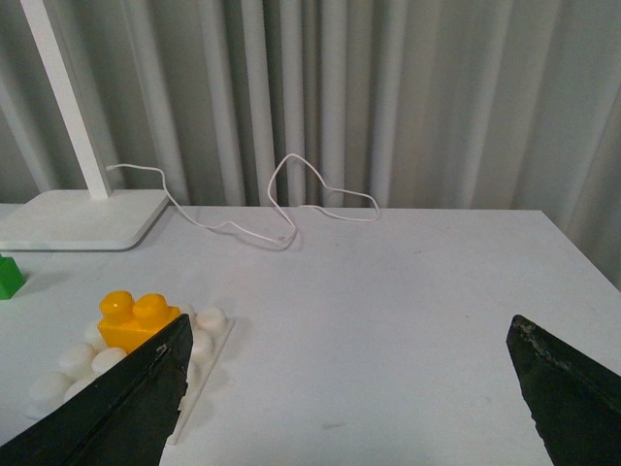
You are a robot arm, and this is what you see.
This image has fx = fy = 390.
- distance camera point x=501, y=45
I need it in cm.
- It's 49.1 cm away.
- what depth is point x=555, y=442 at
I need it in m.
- Roughly 0.083 m.
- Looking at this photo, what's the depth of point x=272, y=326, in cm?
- The camera is 37.6 cm from point x=272, y=326.
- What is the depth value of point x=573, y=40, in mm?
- 507 mm.
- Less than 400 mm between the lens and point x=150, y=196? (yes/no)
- no
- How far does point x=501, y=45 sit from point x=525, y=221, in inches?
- I get 9.5 in.
